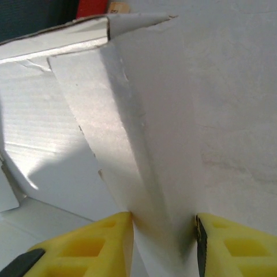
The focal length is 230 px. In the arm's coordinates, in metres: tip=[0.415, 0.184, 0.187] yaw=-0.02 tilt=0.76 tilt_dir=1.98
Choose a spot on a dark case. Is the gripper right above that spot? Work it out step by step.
Dark case: pixel (25, 17)
Where the gripper would land: (164, 224)
Offset right in the image ≈ -0.265 m
Offset up in the image ≈ 0.272 m
Image right, in the arm's axes = (cos(yaw), sin(yaw)) = (cos(-0.02), sin(-0.02)) = (1.000, -0.020)
Image up, in the arm's axes = (-sin(yaw), cos(yaw)) = (0.020, 1.000)
Move = offset right × image right + offset up × image up = -0.265 × (1.000, -0.020) + 0.272 × (0.020, 1.000) = (-0.260, 0.277) m
Target = tip + move = (0.415, 0.184) + (-0.260, 0.277) = (0.155, 0.461) m
Distance to move = √((-0.260)² + 0.277²) = 0.380 m
Lined up (within 0.02 m)? 0.380 ≥ 0.02, so no
